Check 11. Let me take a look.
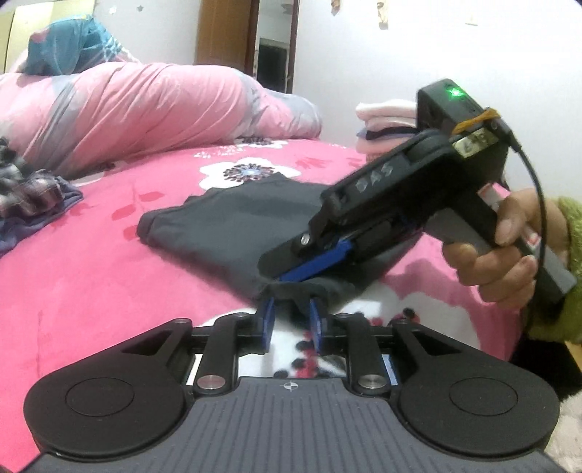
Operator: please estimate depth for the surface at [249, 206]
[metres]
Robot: 0.322 m.
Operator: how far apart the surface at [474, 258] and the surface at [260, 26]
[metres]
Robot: 3.219 m.
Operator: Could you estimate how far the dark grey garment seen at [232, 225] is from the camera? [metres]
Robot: 0.283 m.
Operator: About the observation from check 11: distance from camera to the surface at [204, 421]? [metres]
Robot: 0.047 m.
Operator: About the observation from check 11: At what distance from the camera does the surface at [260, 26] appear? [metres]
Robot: 2.299 m.
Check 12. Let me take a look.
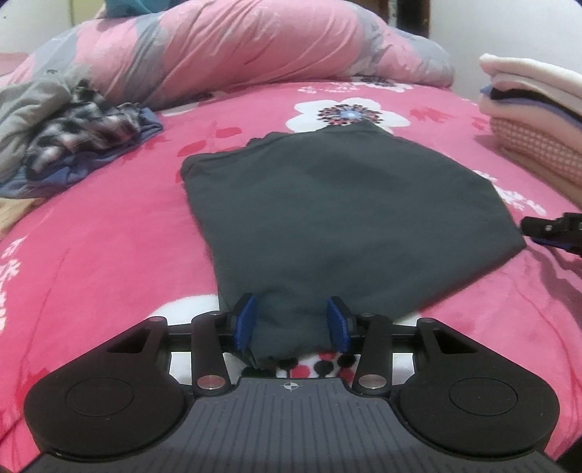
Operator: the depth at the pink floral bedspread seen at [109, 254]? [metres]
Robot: 0.205 m.
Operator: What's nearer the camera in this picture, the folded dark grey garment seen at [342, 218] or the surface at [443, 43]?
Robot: The folded dark grey garment seen at [342, 218].
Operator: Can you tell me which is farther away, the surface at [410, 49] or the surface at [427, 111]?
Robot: The surface at [410, 49].
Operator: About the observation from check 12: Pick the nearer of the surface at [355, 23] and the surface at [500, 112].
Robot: The surface at [500, 112].
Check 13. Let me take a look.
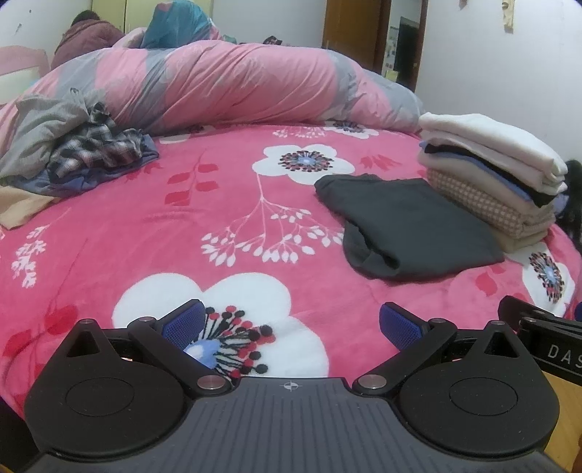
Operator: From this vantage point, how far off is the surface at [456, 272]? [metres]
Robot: 0.327 m.
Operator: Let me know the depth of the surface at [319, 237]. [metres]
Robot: 0.379 m.
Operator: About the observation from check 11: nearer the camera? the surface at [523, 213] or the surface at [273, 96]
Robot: The surface at [523, 213].
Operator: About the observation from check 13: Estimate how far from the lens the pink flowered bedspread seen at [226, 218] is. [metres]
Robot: 0.407 m.
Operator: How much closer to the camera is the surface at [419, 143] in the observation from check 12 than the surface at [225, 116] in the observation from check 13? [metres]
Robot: 0.390 m.
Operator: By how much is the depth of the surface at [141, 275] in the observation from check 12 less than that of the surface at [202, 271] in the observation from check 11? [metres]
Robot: 0.060 m.
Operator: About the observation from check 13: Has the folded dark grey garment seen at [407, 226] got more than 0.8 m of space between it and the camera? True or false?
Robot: False.
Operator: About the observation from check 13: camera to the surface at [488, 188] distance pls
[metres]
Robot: 0.393 m.
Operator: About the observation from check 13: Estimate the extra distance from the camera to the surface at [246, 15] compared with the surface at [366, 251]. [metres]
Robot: 1.434 m.
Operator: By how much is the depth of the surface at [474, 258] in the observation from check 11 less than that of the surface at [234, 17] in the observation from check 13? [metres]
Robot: 1.615 m.
